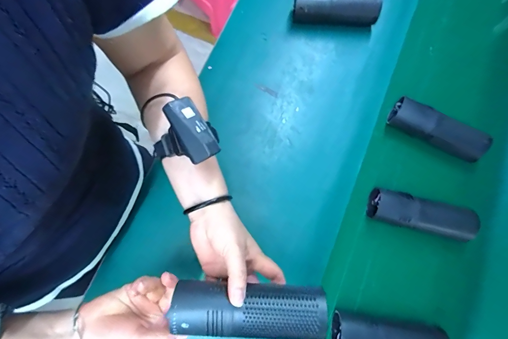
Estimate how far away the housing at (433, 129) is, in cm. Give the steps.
Edge pixels: (393, 107), (486, 152)
Physical size: about 18.4 cm
Apparent size = sqrt((486 - 393)^2 + (152 - 107)^2) = 103 px
Focal length: about 290 px
Distance = focal length * physical size / apparent size = 290 * 18.4 / 103 = 51.8 cm
